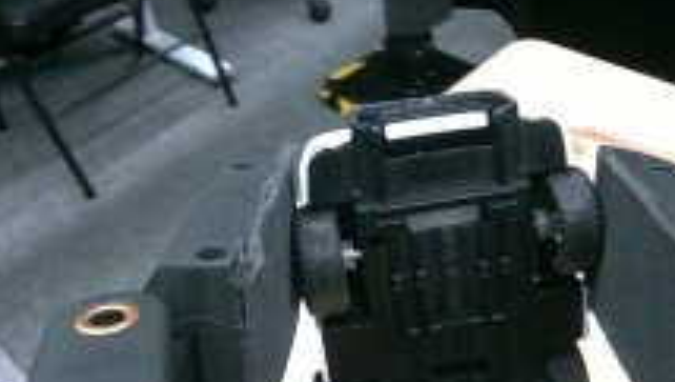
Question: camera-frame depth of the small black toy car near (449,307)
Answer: 11 cm

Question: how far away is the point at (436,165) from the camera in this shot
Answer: 11 cm

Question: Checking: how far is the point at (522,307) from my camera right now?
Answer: 11 cm

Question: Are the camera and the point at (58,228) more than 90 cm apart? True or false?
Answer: true

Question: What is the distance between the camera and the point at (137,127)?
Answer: 171 cm

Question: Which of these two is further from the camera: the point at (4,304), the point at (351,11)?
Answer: the point at (351,11)

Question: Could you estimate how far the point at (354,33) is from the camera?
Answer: 191 cm

